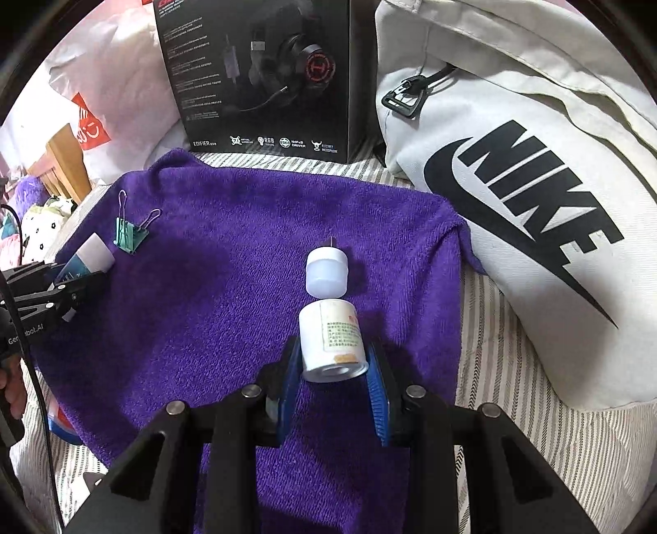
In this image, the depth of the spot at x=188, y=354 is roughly 4.9 inches.
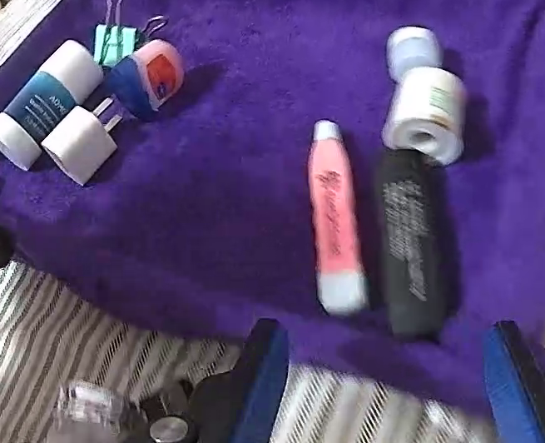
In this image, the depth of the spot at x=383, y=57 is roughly 9.8 inches.
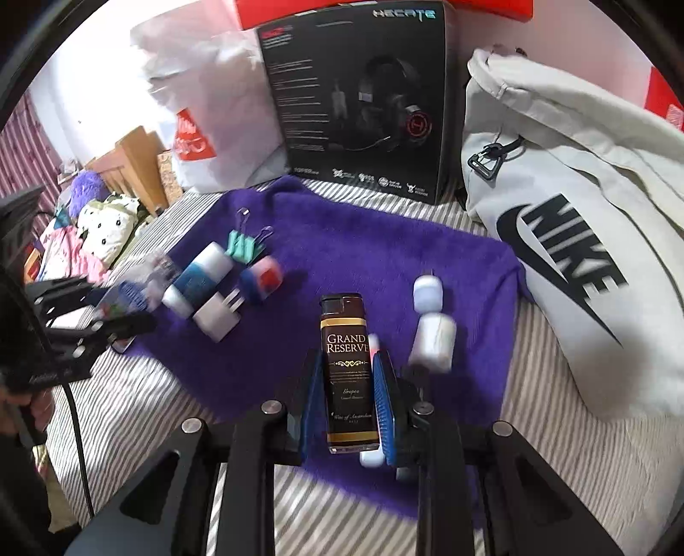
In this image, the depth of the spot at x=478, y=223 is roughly 10.4 inches.
